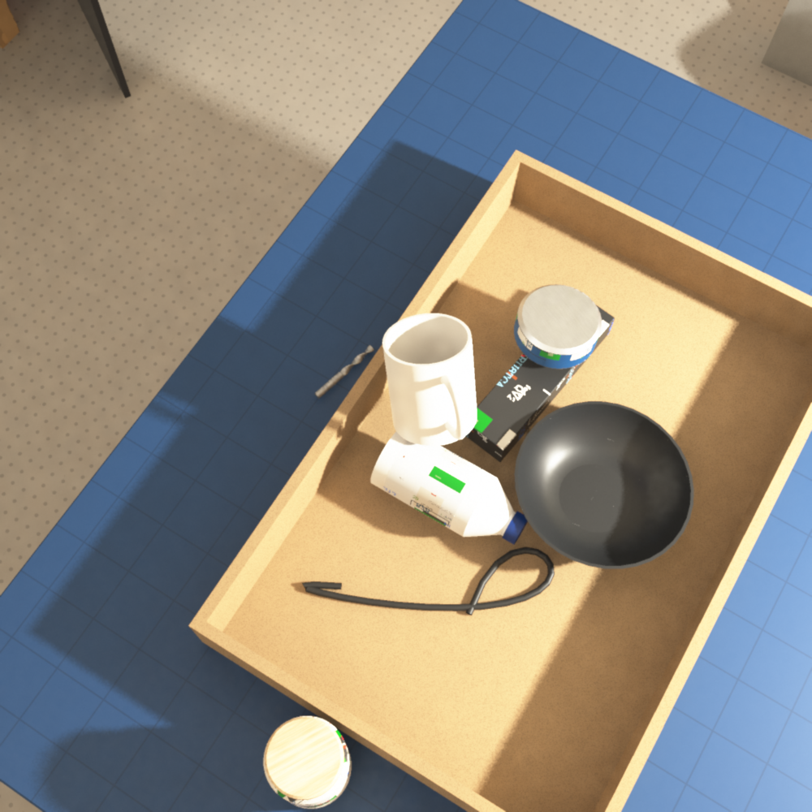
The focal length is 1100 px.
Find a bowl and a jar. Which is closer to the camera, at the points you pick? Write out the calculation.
Bowl: pixel (604, 485), depth ≈ 110.2 cm
Jar: pixel (307, 762), depth ≈ 91.1 cm
Comparison: 91.1 < 110.2
Closer to the camera: jar
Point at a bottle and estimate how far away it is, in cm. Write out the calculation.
Location: (447, 490)
Edge pixels: (382, 451), (521, 531)
Span in pixels = sqrt((521 - 382)^2 + (531 - 451)^2) = 160 px
Real span ≈ 15.3 cm
Distance = focal length * real span / span in pixels = 1100 * 15.3 / 160 = 105.2 cm
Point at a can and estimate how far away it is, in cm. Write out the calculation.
Location: (557, 326)
Edge pixels: (516, 316), (597, 336)
Span in pixels = sqrt((597 - 516)^2 + (336 - 316)^2) = 83 px
Real span ≈ 8.3 cm
Distance = focal length * real span / span in pixels = 1100 * 8.3 / 83 = 110.0 cm
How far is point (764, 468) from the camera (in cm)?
111.6
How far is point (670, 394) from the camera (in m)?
1.15
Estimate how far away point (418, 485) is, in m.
1.04
